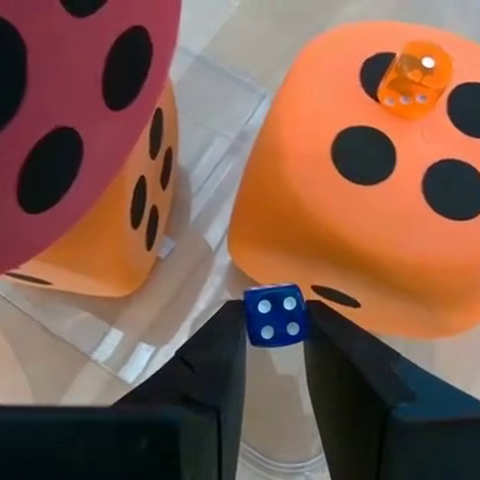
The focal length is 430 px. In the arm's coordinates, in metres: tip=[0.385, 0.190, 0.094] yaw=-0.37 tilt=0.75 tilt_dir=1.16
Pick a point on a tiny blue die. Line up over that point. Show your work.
Tiny blue die: pixel (275, 318)
Where the gripper would land: (269, 319)
Offset right in the picture: about 0.000 m
Offset up in the picture: about -0.001 m
Picture right, in the arm's axes = (cos(yaw), sin(yaw)) = (cos(-0.37), sin(-0.37)) = (0.932, -0.362)
Picture up, in the arm's axes = (-sin(yaw), cos(yaw)) = (0.362, 0.932)
Move = offset right * picture right + offset up * picture up = 0.000 * (0.932, -0.362) + (-0.001) * (0.362, 0.932) = (0.000, -0.001) m
Goal = tip + move = (0.385, 0.190) + (0.000, -0.001) = (0.385, 0.189) m
Distance to move = sqrt(0.000^2 + (-0.001)^2) = 0.001 m
Already lined up (within 0.02 m)? 0.001 < 0.02, so yes
